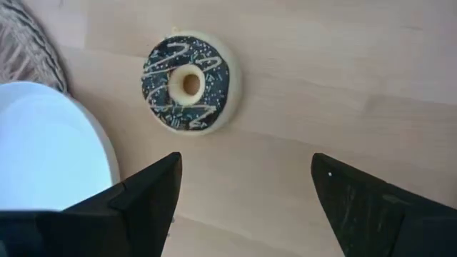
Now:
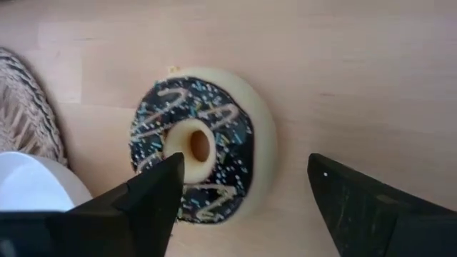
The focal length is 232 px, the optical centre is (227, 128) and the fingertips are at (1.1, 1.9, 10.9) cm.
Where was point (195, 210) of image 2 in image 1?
[189, 121]
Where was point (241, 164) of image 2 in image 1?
[220, 92]
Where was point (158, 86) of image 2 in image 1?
[167, 40]
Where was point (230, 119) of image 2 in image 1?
[216, 65]
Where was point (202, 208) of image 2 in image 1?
[193, 119]
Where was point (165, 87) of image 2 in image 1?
[173, 41]
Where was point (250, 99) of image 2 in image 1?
[229, 55]
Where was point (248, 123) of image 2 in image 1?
[226, 69]
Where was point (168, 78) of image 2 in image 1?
[176, 35]
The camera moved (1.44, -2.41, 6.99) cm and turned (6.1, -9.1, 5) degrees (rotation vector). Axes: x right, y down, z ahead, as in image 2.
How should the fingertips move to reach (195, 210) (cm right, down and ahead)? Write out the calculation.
Match in image 1: (189, 121)
Lens distortion: small
With the camera's turn undone = (189, 121) rotated by (-6.1, 9.1, -5) degrees = (227, 147)
Shift in y = 147 - 210 = -63 px
Pixels from centre = 147 - 128 = 19 px
Depth = (focal length * move down - pixels from centre * move ahead) / shift = (232 * (-2.41) - 19 * 6.99) / (-63) = (-559.12 - 132.81) / (-63) = -691.93 / (-63) = 11.0 cm
Right of the camera = (x - centre x) * depth / focal length = (195 - 227) * 11.0 / 232 = -1.5 cm
Down from the camera = (y - centre y) * depth / focal length = (210 - 128) * 11.0 / 232 = 3.9 cm
Offset = (right, down, depth) - fingertips = (-1.5, 3.9, 11.0) - (1.1, 1.9, 10.9) = (-2.6, 2.0, 0.1) cm
Would closing now pinch that exact spot? no
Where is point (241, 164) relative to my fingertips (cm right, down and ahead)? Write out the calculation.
Match in image 1: (220, 92)
Lens distortion: small
With the camera's turn undone = (220, 92) rotated by (-6.1, 9.1, -5) degrees = (255, 116)
Shift in y = 116 - 164 = -48 px
Pixels from centre = 116 - 128 = -12 px
Depth = (focal length * move down - pixels from centre * move ahead) / shift = (232 * (-2.41) - (-12) * 6.99) / (-48) = (-559.12 - (-83.88)) / (-48) = -475.24 / (-48) = 9.9 cm
Right of the camera = (x - centre x) * depth / focal length = (241 - 227) * 9.9 / 232 = 0.6 cm
Down from the camera = (y - centre y) * depth / focal length = (164 - 128) * 9.9 / 232 = 1.5 cm
Offset = (right, down, depth) - fingertips = (0.6, 1.5, 9.9) - (1.1, 1.9, 10.9) = (-0.5, -0.4, -1.0) cm
Would closing now pinch that exact spot? yes
